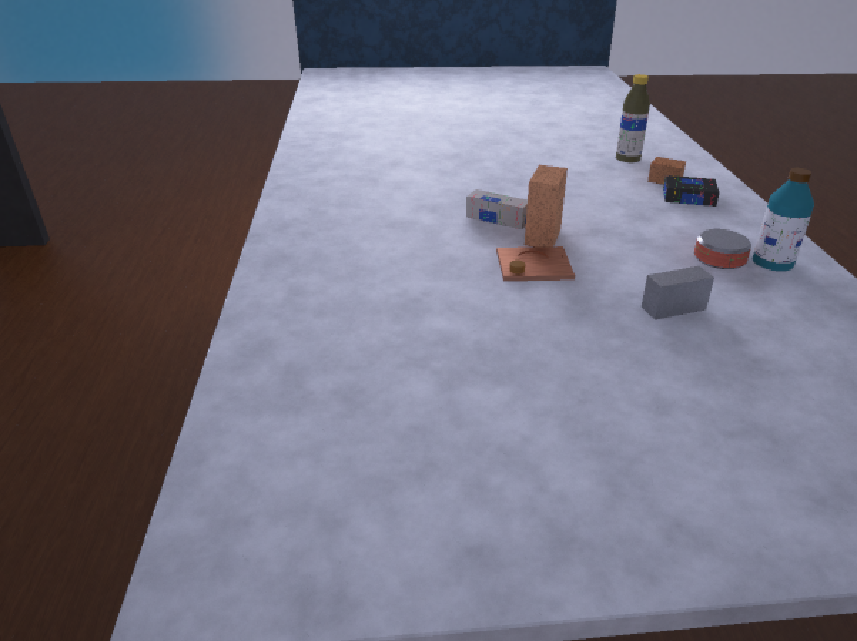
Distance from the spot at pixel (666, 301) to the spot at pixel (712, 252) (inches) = 7.6
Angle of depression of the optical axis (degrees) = 33
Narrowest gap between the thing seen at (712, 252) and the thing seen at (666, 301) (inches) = 4.4
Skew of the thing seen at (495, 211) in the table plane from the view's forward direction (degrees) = 60
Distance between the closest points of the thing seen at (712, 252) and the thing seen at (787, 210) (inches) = 0.4
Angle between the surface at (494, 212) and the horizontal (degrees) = 90
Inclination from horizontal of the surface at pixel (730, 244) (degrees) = 2
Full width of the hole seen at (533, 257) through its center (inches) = 1.9
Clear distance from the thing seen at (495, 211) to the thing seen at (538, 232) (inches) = 0.5
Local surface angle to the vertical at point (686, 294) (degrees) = 0
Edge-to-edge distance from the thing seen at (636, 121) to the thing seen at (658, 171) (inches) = 3.0
